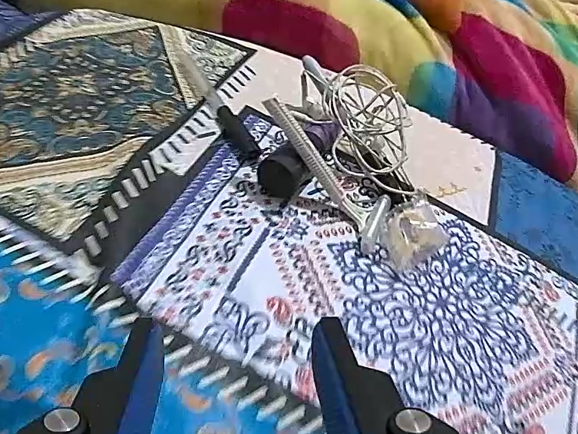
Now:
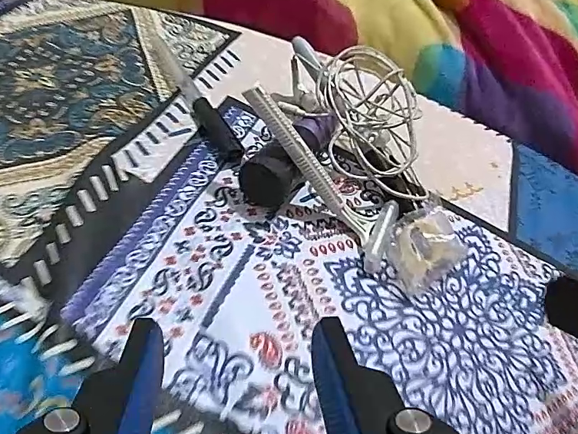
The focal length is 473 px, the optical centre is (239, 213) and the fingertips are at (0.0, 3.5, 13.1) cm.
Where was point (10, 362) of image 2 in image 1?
[65, 318]
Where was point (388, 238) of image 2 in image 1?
[381, 225]
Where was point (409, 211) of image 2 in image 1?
[399, 203]
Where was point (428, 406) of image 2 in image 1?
[414, 363]
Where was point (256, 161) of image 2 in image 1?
[272, 159]
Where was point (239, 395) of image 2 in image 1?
[258, 346]
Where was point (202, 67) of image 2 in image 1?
[223, 80]
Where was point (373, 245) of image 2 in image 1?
[369, 231]
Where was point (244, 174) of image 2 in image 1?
[261, 170]
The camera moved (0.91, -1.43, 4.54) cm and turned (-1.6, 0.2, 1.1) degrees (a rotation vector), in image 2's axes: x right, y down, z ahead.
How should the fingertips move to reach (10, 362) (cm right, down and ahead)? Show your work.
Match in image 1: (65, 318)
Lens distortion: too large to triangulate
Depth by eye ~ 16.7 cm
Right of the camera ~ -9.2 cm
Down from the camera ~ 6.0 cm
Offset = (right, down, depth) - fingertips = (-9.2, 6.0, 16.7) - (0.0, 3.5, 13.1) = (-9.2, 2.5, 3.6) cm
Between the fingers? no
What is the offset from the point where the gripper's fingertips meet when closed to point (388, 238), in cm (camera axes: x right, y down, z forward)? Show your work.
Match in image 1: (381, 225)
Lens distortion: small
Corrected for the turn = (381, 225) rotated by (1.6, -0.2, -1.1) degrees = (379, 209)
Parallax in y = 209 - 238 = -29 px
Pixels from centre = 209 - 213 = -4 px
Depth = (focal length * move down - pixels from centre * move ahead) / parallax = (473 * (-1.43) - (-4) * 4.54) / (-29) = (-676.39 - (-18.16)) / (-29) = -658.23 / (-29) = 22.7 cm
Right of the camera ~ 7.4 cm
Down from the camera ~ 1.2 cm
Offset = (right, down, depth) - fingertips = (7.4, 1.2, 22.7) - (0.0, 3.5, 13.1) = (7.4, -2.3, 9.6) cm
Between the fingers? no
